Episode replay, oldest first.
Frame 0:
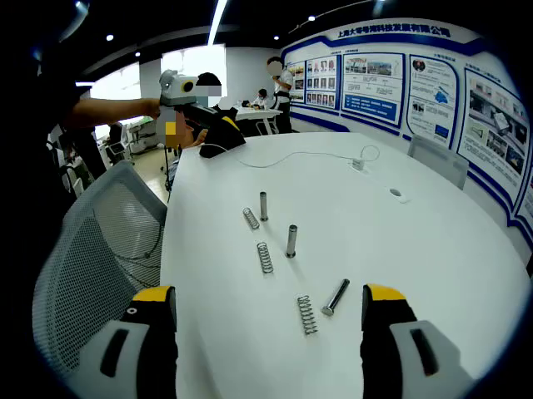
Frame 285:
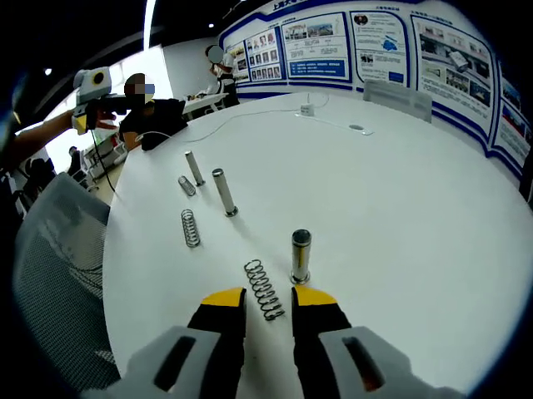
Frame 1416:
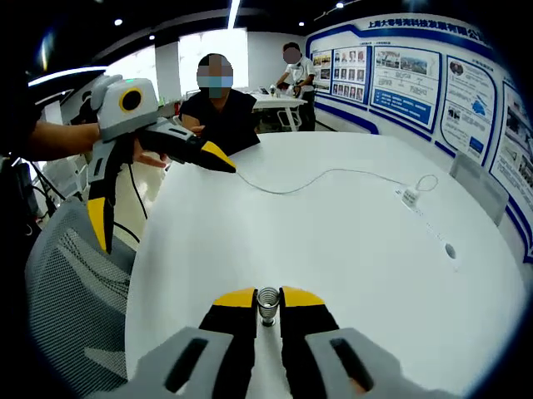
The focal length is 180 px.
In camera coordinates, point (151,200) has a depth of 1.63 metres.
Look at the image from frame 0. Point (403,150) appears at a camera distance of 1.69 metres.
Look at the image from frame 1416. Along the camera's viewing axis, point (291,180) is 0.40 metres out.
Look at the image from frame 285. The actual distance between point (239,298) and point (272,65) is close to 3.49 metres.
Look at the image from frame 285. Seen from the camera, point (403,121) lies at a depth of 0.48 metres.
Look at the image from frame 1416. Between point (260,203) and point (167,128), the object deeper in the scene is point (260,203).
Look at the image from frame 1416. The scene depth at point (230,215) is 0.31 metres.
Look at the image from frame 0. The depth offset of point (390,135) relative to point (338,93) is -0.58 metres.
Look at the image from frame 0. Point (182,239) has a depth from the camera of 0.29 metres.
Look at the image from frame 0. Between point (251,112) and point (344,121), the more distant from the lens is point (344,121).
